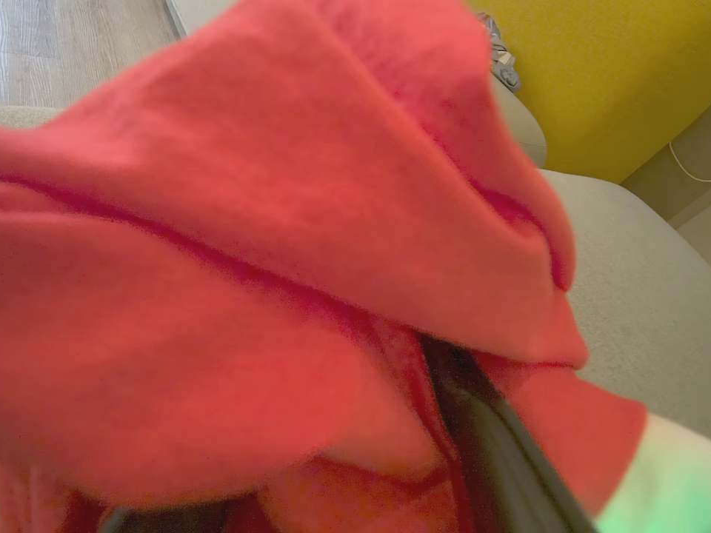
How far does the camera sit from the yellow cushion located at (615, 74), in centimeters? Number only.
67.4
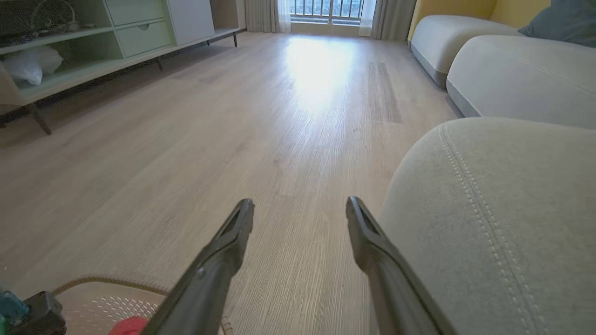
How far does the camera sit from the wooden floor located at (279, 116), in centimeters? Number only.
109.6
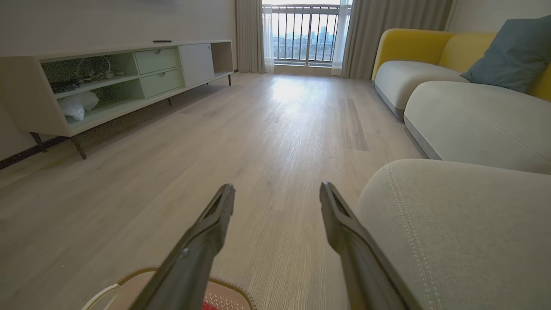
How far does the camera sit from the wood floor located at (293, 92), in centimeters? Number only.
239.3
